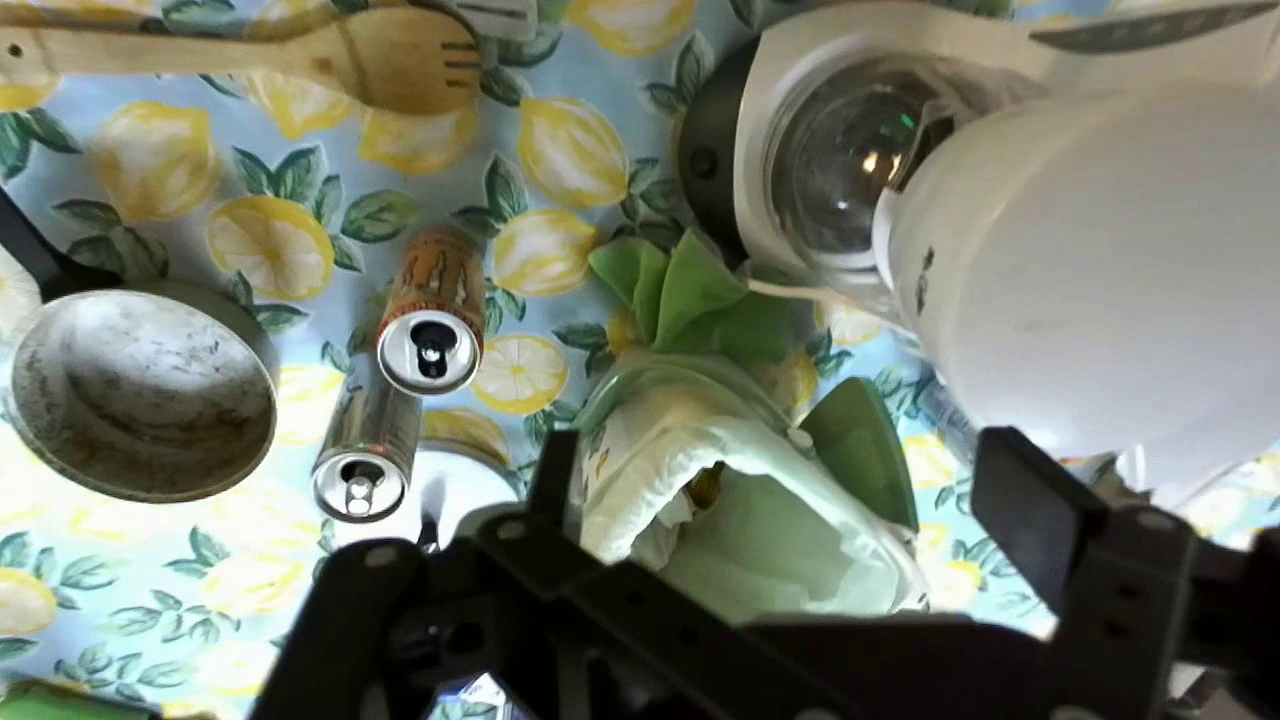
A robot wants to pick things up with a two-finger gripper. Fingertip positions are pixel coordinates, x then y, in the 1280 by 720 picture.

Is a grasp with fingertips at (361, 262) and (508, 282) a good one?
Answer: No

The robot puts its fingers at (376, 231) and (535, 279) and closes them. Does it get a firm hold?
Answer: No

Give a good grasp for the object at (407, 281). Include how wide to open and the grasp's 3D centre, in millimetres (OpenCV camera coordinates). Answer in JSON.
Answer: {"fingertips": [[362, 323], [499, 345]], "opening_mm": 77, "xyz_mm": [-122, -18, 423]}

